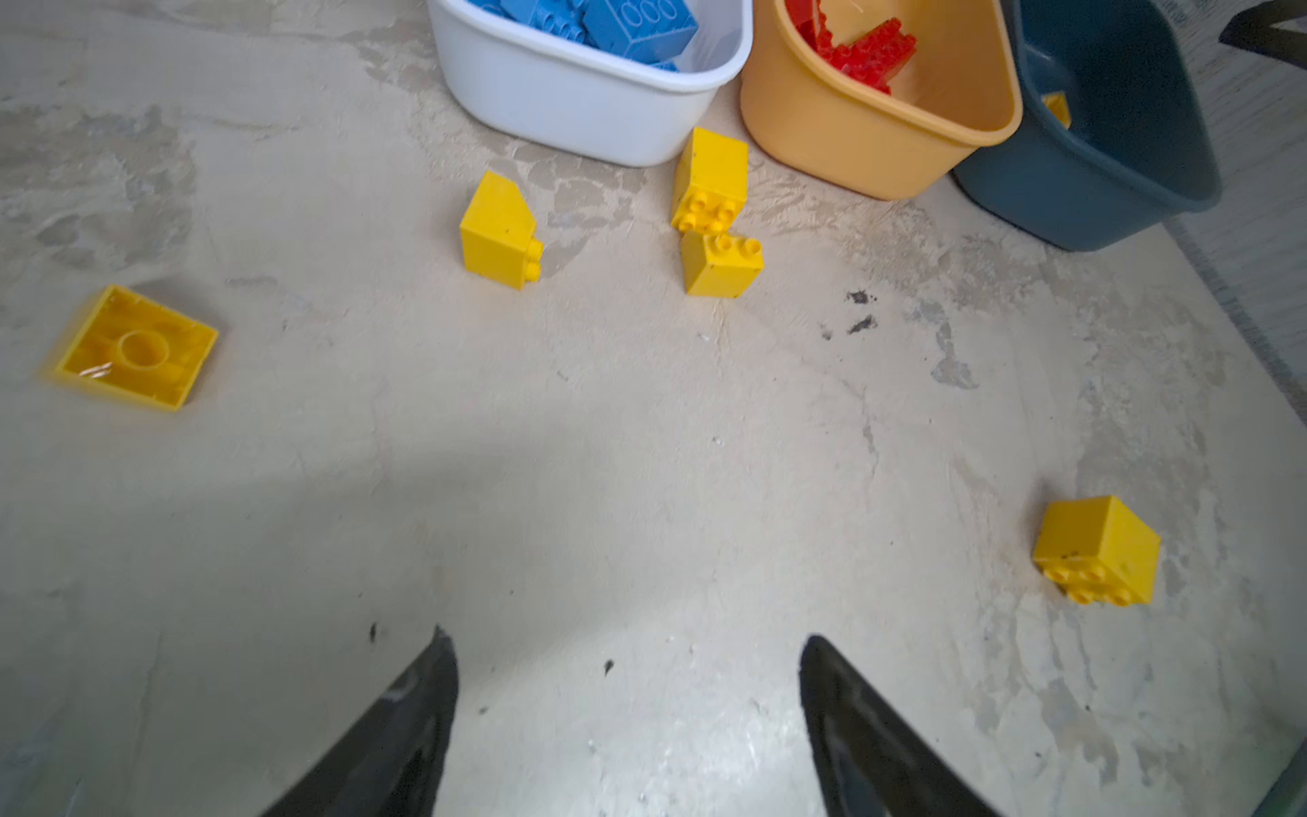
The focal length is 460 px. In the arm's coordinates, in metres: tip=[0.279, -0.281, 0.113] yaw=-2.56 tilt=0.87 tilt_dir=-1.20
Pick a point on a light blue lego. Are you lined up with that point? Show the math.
Light blue lego: pixel (637, 29)
Going straight down, the gripper lands at: (564, 627)
Error right in the image ≈ 0.022 m
Error up in the image ≈ 0.277 m
Image right, in the arm's axes = (cos(yaw), sin(yaw)) = (cos(-2.56), sin(-2.56)) = (-0.836, -0.549)
Image up, in the arm's axes = (-sin(yaw), cos(yaw)) = (0.549, -0.836)
Move = error right · image right + error up · image up = 0.022 · (-0.836, -0.549) + 0.277 · (0.549, -0.836) = (0.134, -0.244) m
Target = tip + move = (0.279, -0.281) + (0.134, -0.244) = (0.413, -0.525) m
Length of the move = √(0.134² + (-0.244)²) = 0.278 m
Lined up (within 0.02 m)? 0.278 ≥ 0.02, so no
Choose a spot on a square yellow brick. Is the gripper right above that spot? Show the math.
Square yellow brick: pixel (1096, 551)
Going straight down, the gripper lands at: (564, 627)
Error right in the image ≈ 0.256 m
Error up in the image ≈ 0.027 m
Image right, in the arm's axes = (cos(yaw), sin(yaw)) = (cos(-2.56), sin(-2.56)) = (-0.836, -0.549)
Image up, in the arm's axes = (-sin(yaw), cos(yaw)) = (0.549, -0.836)
Move = error right · image right + error up · image up = 0.256 · (-0.836, -0.549) + 0.027 · (0.549, -0.836) = (-0.199, -0.163) m
Target = tip + move = (0.279, -0.281) + (-0.199, -0.163) = (0.080, -0.444) m
Length of the move = √((-0.199)² + (-0.163)²) = 0.257 m
Lined up (within 0.02 m)? 0.257 ≥ 0.02, so no
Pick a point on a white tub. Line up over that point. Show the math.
White tub: pixel (610, 109)
Going straight down, the gripper lands at: (564, 627)
Error right in the image ≈ 0.006 m
Error up in the image ≈ 0.214 m
Image right, in the arm's axes = (cos(yaw), sin(yaw)) = (cos(-2.56), sin(-2.56)) = (-0.836, -0.549)
Image up, in the arm's axes = (-sin(yaw), cos(yaw)) = (0.549, -0.836)
Move = error right · image right + error up · image up = 0.006 · (-0.836, -0.549) + 0.214 · (0.549, -0.836) = (0.112, -0.182) m
Target = tip + move = (0.279, -0.281) + (0.112, -0.182) = (0.391, -0.463) m
Length of the move = √(0.112² + (-0.182)²) = 0.214 m
Lined up already (within 0.02 m)? 0.214 ≥ 0.02, so no
